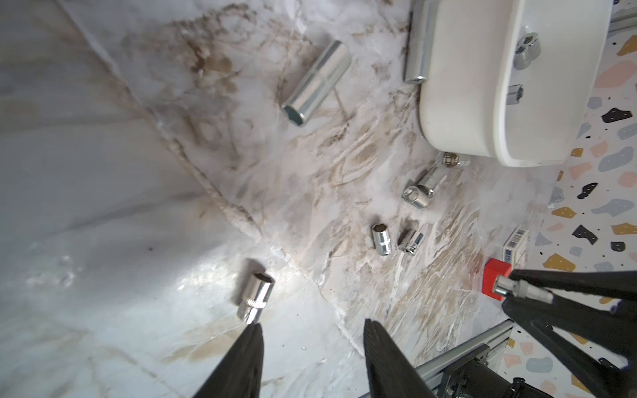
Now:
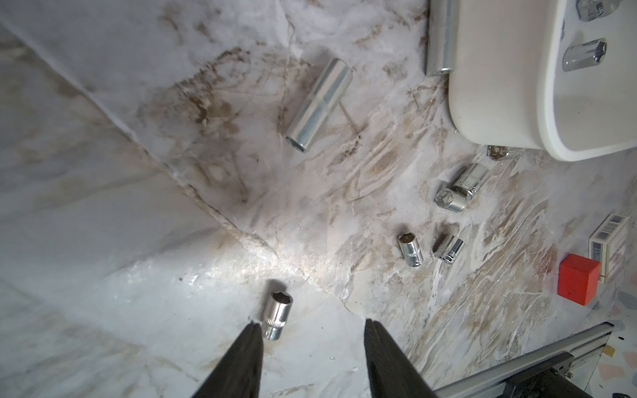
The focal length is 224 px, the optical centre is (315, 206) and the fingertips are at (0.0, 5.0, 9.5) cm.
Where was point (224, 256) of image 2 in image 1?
[204, 227]
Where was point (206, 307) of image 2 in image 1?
[176, 285]
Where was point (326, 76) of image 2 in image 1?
[330, 55]
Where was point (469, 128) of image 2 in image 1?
[435, 133]
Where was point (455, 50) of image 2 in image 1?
[429, 63]
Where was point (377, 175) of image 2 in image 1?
[359, 165]
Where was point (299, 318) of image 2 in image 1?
[276, 304]
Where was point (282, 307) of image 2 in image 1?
[266, 286]
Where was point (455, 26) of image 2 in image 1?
[431, 42]
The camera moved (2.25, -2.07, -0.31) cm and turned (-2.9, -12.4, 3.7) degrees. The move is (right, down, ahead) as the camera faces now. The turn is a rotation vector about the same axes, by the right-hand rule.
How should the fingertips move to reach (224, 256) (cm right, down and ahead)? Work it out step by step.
Same point in image 1: (204, 227)
Lens distortion: small
Without the rotation = (204, 227) rotated by (2.9, 12.4, -3.7) degrees = (261, 219)
Parallax in x = 261 − 224 = 37 px
Pixels from centre = 261 − 315 = -54 px
Depth = (focal length × move right − pixels from centre × move ahead) / parallax = (224 × 2.25 − (-54) × (-0.31)) / 37 = (504 − 16.74) / 37 = 487.26 / 37 = 13.2 cm
Right of the camera ≈ -5.3 cm
Down from the camera ≈ 2.7 cm
From the fingertips = (right, down, depth) − fingertips = (-5.3, 2.7, 13.2) − (0.0, 5.0, 9.5) = (-5.3, -2.3, 3.7) cm
Between the fingers? no
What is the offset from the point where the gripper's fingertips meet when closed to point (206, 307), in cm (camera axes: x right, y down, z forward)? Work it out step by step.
Same point in image 1: (176, 285)
Lens distortion: small
Without the rotation = (176, 285) rotated by (2.9, 12.4, -3.7) degrees = (242, 272)
Parallax in x = 242 − 206 = 36 px
Pixels from centre = 242 − 315 = -73 px
Depth = (focal length × move right − pixels from centre × move ahead) / parallax = (224 × 2.25 − (-73) × (-0.31)) / 36 = (504 − 22.63) / 36 = 481.37 / 36 = 13.4 cm
Right of the camera ≈ -6.5 cm
Down from the camera ≈ 5.6 cm
From the fingertips = (right, down, depth) − fingertips = (-6.5, 5.6, 13.4) − (0.0, 5.0, 9.5) = (-6.5, 0.6, 3.9) cm
Between the fingers? no
